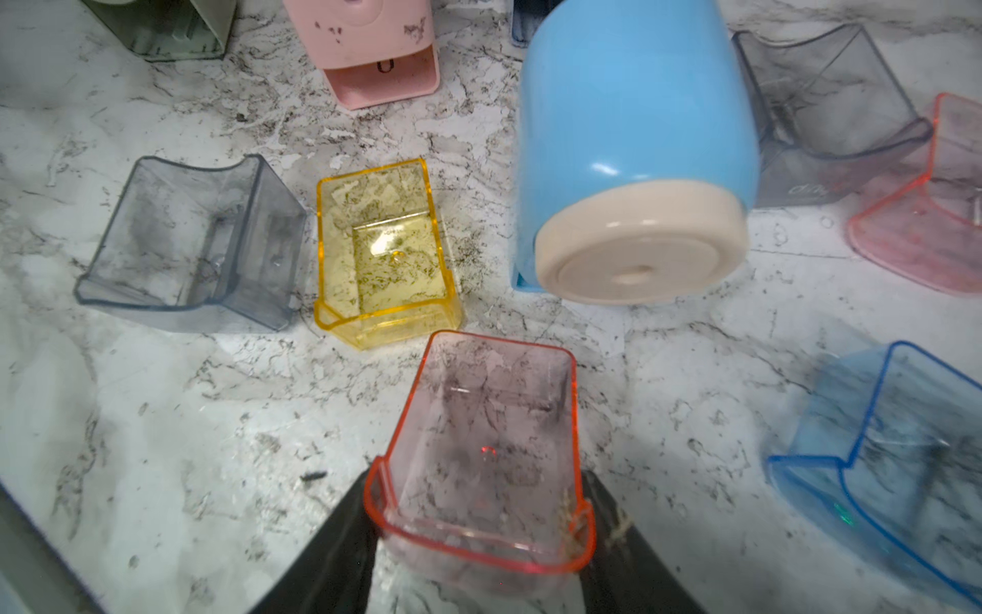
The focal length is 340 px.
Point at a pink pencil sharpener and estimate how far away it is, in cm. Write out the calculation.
Pixel: (370, 45)
Edge pixels: (308, 54), (436, 54)
Size in pixels = 436 - 308 = 128 px
True size ≈ 5.8 cm
Distance from the camera = focal length × true size / size in pixels = 340 × 5.8 / 128 = 15.4 cm
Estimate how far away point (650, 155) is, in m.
0.076
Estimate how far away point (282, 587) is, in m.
0.060
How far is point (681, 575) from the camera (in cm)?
11.6
